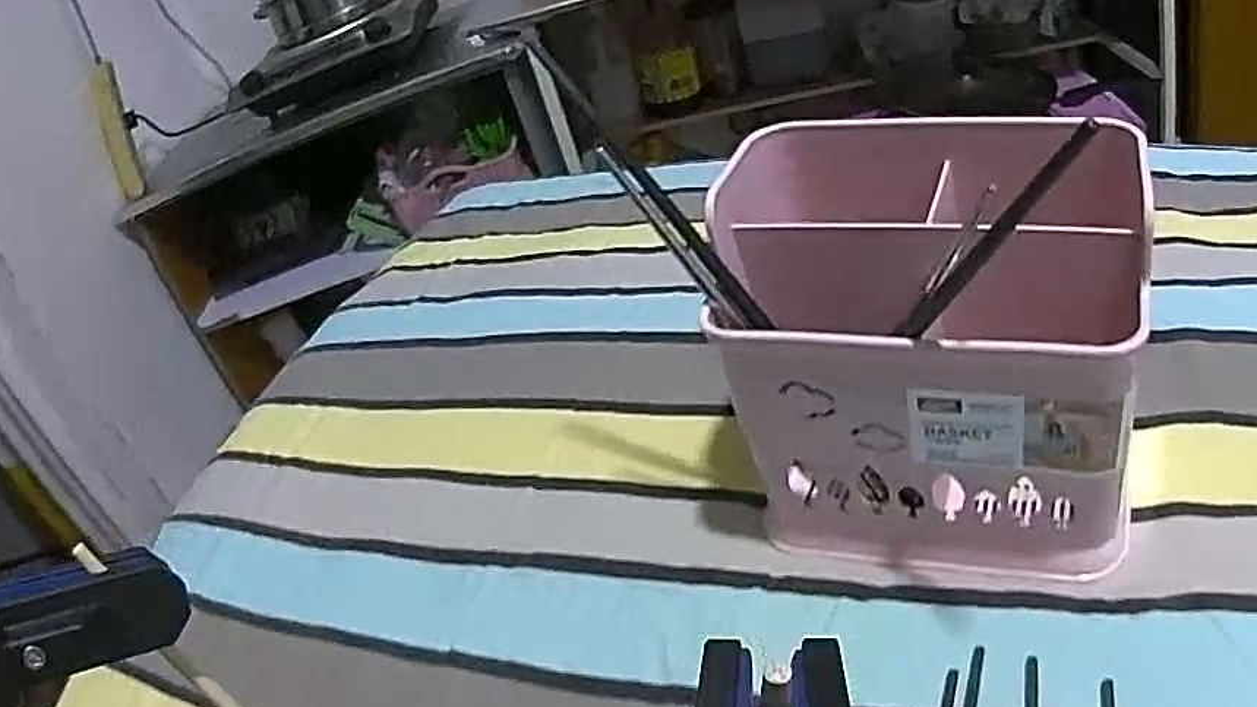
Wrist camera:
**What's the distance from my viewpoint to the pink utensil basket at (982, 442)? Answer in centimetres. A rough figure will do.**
30 cm.

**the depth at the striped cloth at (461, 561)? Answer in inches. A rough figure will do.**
16 in.

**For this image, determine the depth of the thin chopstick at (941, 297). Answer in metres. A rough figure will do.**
0.25 m.

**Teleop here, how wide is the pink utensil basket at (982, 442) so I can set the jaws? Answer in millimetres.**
138 mm.

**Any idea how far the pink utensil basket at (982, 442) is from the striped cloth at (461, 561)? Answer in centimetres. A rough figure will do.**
24 cm.

